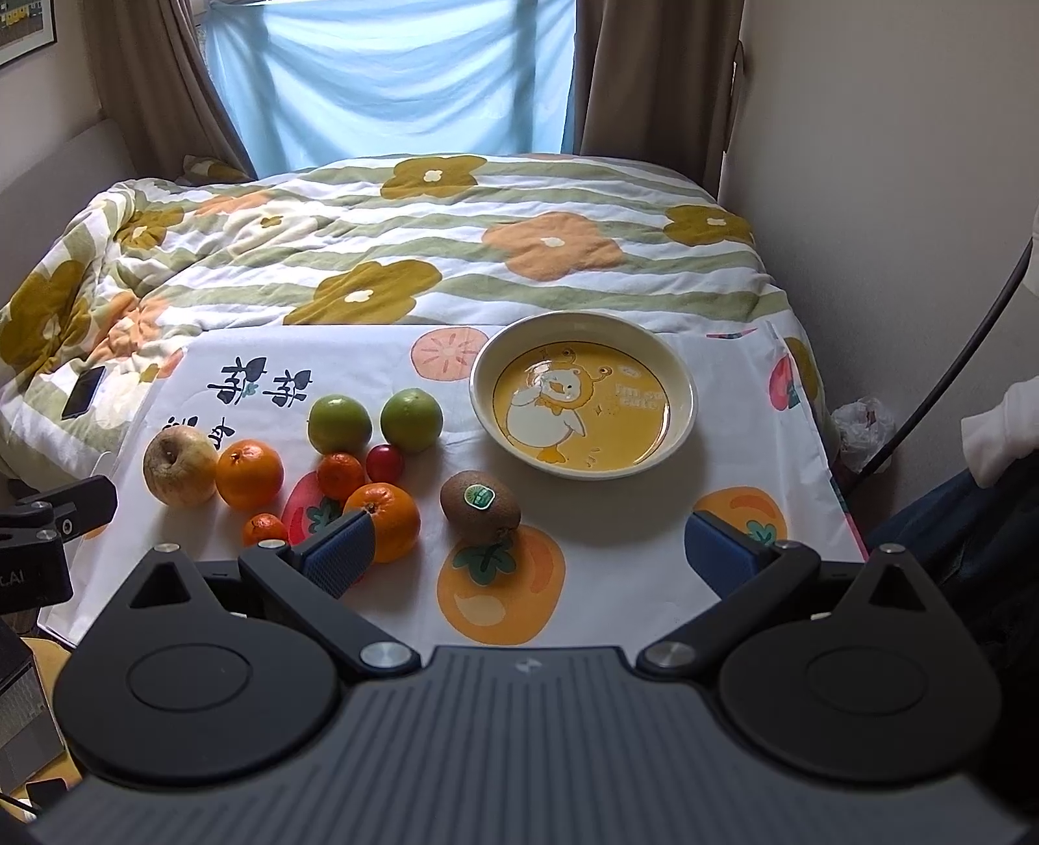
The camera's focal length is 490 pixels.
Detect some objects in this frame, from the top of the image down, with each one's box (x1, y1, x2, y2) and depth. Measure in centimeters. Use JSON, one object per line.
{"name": "brown curtain", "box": [574, 0, 744, 196], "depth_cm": 117.7}
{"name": "floral striped blanket", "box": [0, 155, 825, 488], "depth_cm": 89.7}
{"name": "yellow bowl", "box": [469, 311, 698, 480], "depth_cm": 44.6}
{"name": "green fruit", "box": [381, 388, 443, 454], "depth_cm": 38.5}
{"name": "green fruit", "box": [308, 395, 373, 454], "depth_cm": 37.3}
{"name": "white plastic bag", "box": [832, 397, 895, 473], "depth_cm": 75.9}
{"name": "pale yellow apple", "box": [143, 425, 218, 508], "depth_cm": 32.1}
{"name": "orange fruit", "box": [216, 439, 284, 510], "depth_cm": 33.6}
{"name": "small red tomato", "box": [366, 445, 405, 484], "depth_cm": 37.4}
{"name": "orange fruit", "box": [316, 452, 366, 502], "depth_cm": 35.8}
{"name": "brown kiwi", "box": [440, 471, 521, 545], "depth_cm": 33.5}
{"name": "orange fruit", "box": [346, 482, 421, 563], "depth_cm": 32.5}
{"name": "orange fruit", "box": [242, 513, 289, 547], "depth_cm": 32.1}

